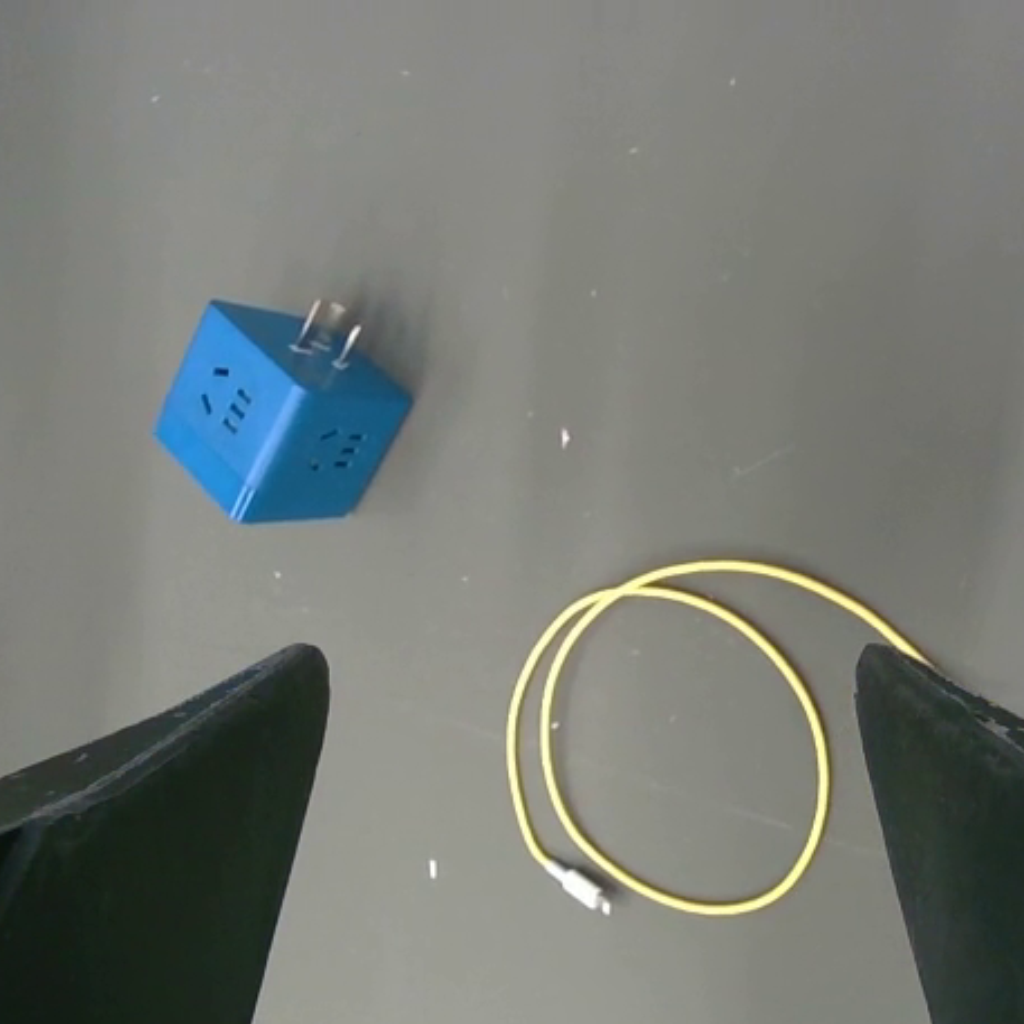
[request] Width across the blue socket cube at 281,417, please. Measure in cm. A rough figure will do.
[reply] 8 centimetres
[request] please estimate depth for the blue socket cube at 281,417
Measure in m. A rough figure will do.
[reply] 0.30 metres
